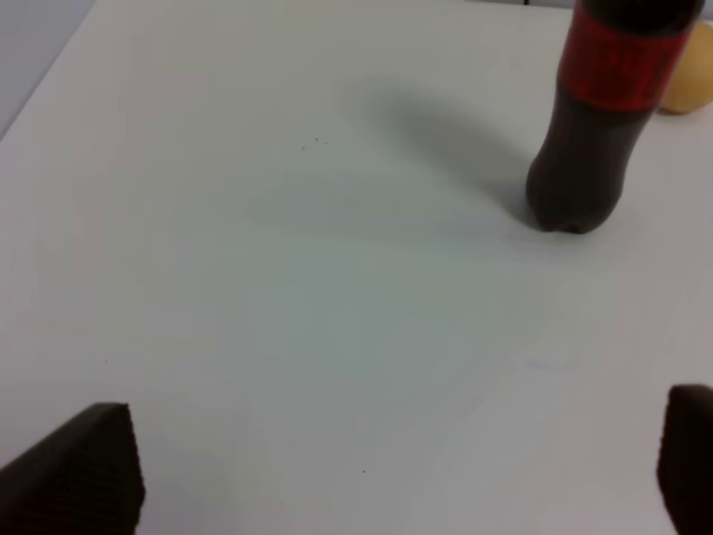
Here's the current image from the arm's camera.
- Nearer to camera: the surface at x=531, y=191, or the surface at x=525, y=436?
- The surface at x=525, y=436.
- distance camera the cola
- About 0.379 meters.
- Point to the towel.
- I can't tell, because I don't see any towel.
